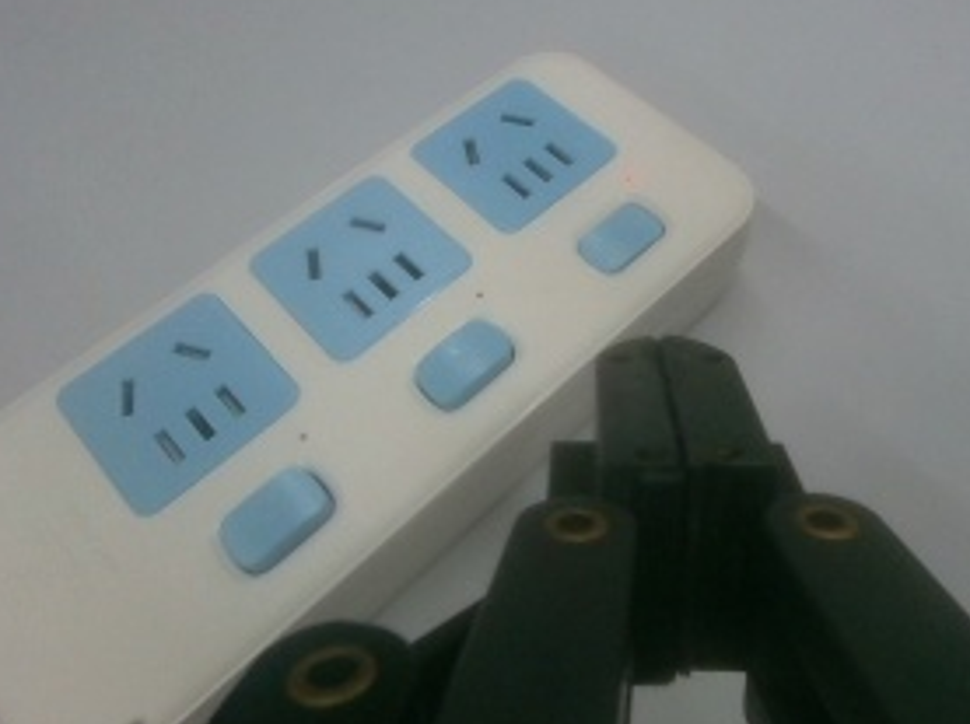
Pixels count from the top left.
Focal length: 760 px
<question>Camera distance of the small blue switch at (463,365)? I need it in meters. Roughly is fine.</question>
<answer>0.14</answer>
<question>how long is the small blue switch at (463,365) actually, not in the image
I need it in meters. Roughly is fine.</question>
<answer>0.02</answer>
